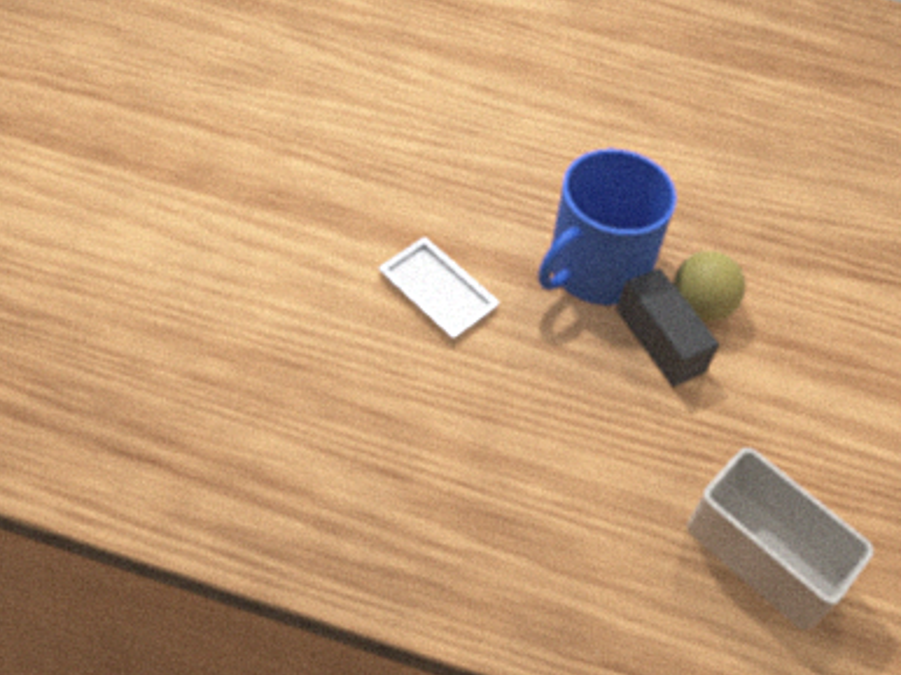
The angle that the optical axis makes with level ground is 56°.
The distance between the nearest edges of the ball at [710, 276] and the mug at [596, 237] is 18mm.
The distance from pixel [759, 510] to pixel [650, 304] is 168mm.
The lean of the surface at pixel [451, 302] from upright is 89°.
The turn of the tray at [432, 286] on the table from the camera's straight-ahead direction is 47°.
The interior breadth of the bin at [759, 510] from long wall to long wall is 49mm.
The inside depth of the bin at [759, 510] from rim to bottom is 48mm.
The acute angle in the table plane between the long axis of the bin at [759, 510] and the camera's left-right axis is 46°.
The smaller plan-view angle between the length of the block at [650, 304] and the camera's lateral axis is 63°.
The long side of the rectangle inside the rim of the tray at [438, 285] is 80mm.
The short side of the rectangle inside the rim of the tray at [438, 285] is 42mm.
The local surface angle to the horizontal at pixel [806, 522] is 90°.
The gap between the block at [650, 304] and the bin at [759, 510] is 81mm.
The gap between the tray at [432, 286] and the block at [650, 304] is 96mm.
